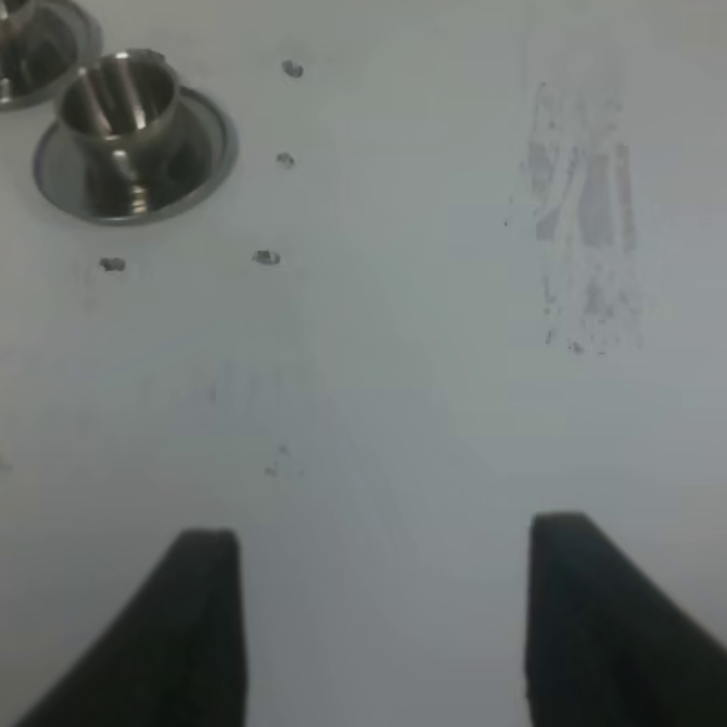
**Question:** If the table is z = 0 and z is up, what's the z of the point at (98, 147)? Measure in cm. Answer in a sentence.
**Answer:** Its height is 3.7 cm.

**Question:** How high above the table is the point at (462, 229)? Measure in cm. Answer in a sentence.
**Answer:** Its height is 0.0 cm.

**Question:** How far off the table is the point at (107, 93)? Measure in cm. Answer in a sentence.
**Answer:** It's 3.2 cm up.

